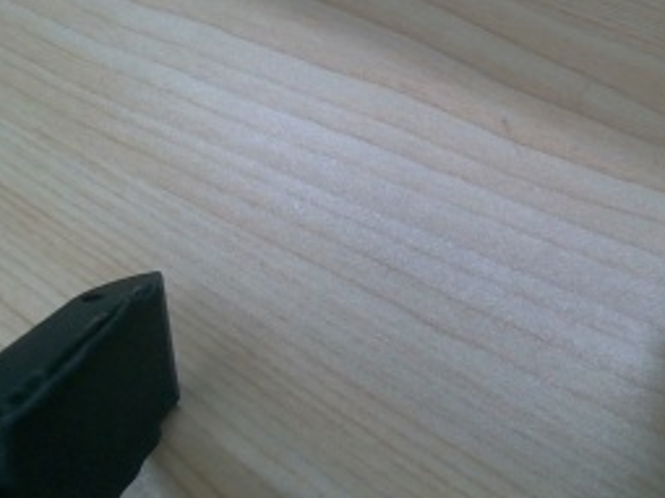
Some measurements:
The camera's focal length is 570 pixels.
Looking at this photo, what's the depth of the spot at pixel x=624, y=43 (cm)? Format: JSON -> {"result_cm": 12.5}
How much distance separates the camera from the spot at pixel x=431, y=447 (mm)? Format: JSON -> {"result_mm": 91}
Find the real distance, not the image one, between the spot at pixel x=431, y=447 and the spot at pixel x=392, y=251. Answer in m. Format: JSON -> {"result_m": 0.036}
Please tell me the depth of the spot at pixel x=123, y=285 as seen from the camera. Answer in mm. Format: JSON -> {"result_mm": 76}
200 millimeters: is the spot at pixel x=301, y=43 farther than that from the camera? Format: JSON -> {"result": false}
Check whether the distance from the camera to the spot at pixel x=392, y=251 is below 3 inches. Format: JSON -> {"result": false}
